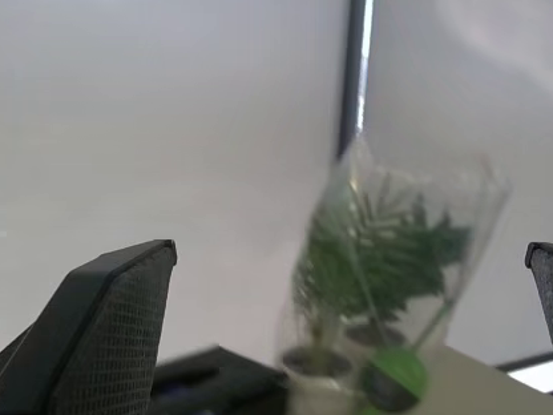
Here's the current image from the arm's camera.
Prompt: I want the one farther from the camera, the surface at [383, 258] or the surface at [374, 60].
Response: surface at [374, 60]

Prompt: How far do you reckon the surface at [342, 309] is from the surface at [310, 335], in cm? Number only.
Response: 4.5

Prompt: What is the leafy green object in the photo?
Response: It appears to be a potted plant.

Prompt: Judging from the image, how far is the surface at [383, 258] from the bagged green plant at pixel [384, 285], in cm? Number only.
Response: 3.2

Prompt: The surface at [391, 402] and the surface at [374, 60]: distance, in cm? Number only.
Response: 51.5

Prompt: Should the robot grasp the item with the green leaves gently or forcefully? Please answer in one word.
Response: Gently

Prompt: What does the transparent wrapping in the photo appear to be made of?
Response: Clear plastic film

